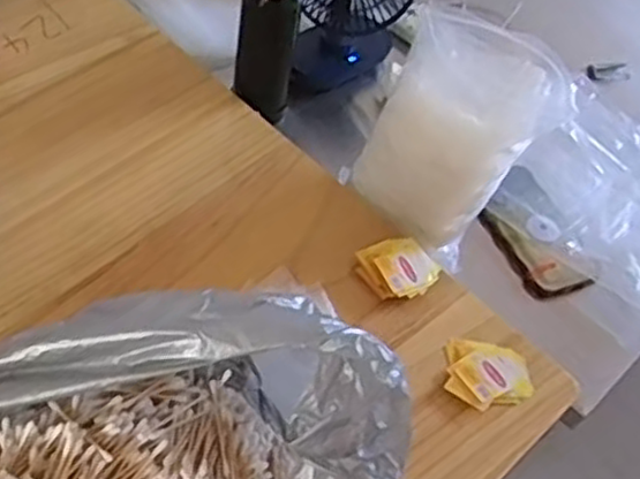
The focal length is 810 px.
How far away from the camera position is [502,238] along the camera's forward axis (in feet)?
2.951

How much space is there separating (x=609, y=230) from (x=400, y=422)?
48.6 centimetres

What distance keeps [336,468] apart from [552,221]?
0.487 m

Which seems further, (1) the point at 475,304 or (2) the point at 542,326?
(2) the point at 542,326

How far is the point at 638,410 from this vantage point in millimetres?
1365

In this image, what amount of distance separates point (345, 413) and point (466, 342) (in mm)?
256

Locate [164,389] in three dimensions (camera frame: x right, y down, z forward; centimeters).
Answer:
(-11.8, 11.3, 60.1)

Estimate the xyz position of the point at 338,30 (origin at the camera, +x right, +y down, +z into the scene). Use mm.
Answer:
(23, -269, 1035)

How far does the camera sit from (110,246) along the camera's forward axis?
29.76 inches

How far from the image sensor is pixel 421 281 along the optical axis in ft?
2.542

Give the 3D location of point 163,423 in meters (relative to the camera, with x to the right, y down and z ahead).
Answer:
(-0.115, 0.134, 0.583)

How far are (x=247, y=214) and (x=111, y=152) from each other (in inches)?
6.26

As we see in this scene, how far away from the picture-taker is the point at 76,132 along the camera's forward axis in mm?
830

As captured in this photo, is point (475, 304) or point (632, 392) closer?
point (475, 304)

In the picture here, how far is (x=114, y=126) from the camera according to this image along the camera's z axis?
851 mm

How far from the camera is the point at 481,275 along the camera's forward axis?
2.959 feet

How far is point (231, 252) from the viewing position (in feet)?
2.569

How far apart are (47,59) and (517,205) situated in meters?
0.554

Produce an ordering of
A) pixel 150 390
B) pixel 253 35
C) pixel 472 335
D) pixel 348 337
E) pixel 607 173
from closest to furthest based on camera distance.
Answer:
pixel 348 337, pixel 150 390, pixel 472 335, pixel 253 35, pixel 607 173

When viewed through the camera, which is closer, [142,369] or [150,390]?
[142,369]

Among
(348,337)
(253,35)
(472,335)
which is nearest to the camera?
(348,337)

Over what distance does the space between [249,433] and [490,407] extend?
221mm

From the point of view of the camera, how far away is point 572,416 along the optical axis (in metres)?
0.799
